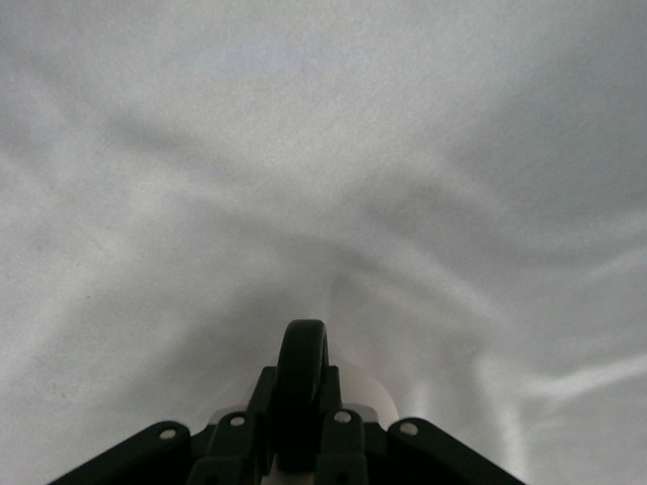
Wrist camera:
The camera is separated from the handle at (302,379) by 13 cm.
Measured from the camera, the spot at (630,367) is 21 cm away.
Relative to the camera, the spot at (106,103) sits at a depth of 19 cm.
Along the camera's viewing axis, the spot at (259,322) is 22 cm out.
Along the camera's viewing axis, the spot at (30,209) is 20 cm out.
